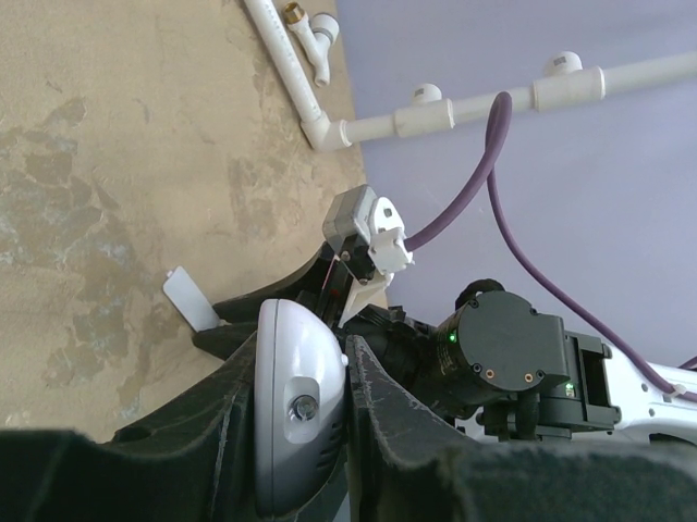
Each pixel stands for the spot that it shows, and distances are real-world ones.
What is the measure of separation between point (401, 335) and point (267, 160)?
26.2cm

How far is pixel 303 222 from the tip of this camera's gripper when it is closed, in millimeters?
412

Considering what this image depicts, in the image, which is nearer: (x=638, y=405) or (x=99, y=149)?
(x=99, y=149)

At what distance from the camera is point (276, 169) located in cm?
50.5

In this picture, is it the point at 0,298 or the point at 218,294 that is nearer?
the point at 0,298

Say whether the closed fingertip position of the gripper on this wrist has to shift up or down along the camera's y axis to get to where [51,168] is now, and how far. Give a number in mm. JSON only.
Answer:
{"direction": "up", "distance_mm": 79}

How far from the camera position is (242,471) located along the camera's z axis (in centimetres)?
8.9

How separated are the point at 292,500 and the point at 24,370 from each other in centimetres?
21.1

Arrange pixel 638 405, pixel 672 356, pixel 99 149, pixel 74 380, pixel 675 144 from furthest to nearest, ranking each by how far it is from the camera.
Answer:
pixel 672 356
pixel 675 144
pixel 638 405
pixel 99 149
pixel 74 380

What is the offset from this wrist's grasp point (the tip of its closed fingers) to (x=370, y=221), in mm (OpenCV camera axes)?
(24, -48, 116)

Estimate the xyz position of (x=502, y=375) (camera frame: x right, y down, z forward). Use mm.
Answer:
(82, 62, 252)

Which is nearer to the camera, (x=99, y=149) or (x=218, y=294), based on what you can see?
(x=99, y=149)

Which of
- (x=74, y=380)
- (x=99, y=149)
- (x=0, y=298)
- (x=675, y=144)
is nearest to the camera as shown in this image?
(x=0, y=298)

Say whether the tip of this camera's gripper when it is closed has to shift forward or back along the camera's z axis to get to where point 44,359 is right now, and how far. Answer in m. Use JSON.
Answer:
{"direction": "forward", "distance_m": 0.098}

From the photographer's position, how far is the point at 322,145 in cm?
58.2

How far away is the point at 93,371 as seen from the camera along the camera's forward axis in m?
0.27

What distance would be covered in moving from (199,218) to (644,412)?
1.222ft

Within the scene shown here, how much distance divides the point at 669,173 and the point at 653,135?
6.2cm

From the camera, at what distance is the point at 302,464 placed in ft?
0.31

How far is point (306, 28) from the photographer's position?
566mm

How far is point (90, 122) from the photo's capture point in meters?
0.29

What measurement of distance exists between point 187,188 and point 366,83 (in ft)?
1.70

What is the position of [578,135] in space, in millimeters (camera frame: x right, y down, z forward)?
(356, -195, 732)

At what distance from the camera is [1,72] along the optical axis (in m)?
0.24

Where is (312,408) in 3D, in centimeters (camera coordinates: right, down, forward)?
(-0.8, 3.1, 9.8)

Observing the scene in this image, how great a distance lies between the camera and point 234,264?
0.42 m

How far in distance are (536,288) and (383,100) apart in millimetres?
410
